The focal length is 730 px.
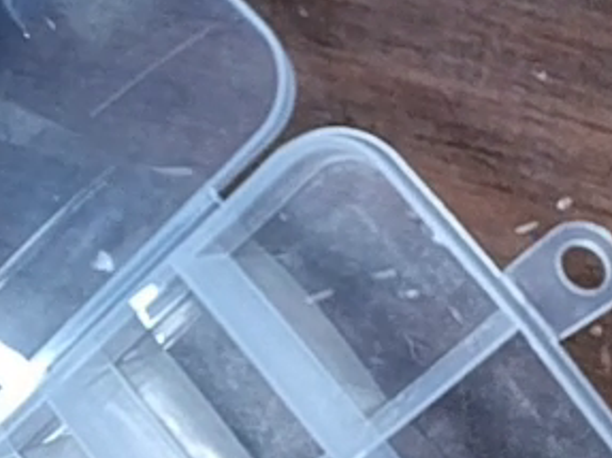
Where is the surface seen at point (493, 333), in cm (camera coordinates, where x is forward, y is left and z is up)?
(9.3, -2.5, -1.3)

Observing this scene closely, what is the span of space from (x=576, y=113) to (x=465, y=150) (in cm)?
1.6

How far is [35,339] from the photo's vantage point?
108 mm

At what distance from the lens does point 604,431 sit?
89 millimetres

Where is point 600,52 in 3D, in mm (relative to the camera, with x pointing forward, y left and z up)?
(90, -40, 23)

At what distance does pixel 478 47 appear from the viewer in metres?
0.094

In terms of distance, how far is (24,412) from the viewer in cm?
10.9

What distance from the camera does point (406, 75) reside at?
0.314 feet

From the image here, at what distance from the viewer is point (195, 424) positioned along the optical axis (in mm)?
102

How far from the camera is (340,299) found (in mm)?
97

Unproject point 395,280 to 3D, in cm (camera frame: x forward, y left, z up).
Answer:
(9.6, -1.2, -0.7)

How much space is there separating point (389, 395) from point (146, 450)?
0.038m

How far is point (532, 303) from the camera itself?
0.302 feet

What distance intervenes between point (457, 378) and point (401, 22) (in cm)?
4.8

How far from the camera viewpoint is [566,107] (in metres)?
0.091

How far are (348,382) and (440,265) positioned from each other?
0.065 feet

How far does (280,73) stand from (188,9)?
0.017 metres

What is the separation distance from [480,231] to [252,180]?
3.2 centimetres
